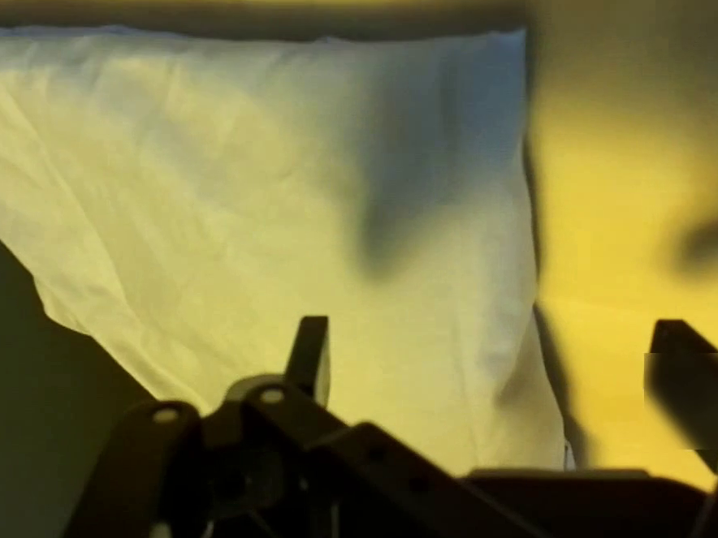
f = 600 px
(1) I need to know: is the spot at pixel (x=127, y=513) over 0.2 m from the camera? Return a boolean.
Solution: False
